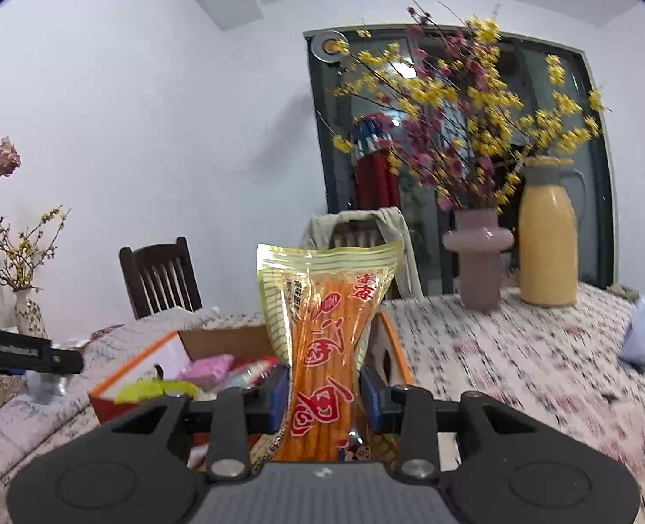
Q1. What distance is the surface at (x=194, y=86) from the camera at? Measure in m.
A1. Close to 1.530 m.

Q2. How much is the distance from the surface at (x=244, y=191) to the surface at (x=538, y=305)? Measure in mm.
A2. That's roughly 1766 mm.

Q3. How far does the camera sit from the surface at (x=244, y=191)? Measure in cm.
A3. Approximately 196.1 cm.

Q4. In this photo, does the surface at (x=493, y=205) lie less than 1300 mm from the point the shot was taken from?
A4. Yes

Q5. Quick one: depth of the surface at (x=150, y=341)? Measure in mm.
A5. Somewhere near 579 mm.

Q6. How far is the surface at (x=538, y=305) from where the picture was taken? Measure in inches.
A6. It's 22.0 in away.

